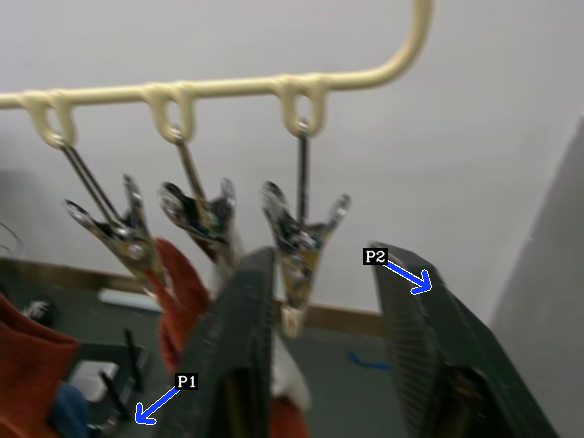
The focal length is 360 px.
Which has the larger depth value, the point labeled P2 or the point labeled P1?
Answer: the point labeled P1
